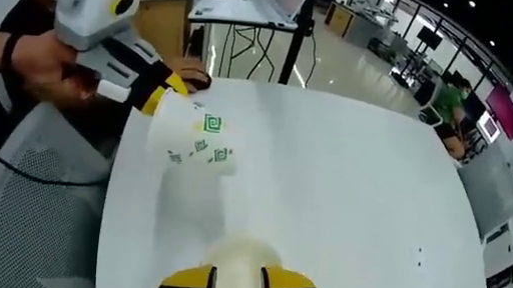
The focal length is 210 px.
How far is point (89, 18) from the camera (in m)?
0.105
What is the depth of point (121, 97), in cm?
16.9
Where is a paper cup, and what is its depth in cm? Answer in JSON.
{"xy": [189, 136], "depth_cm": 16.4}
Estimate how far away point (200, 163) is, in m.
0.178
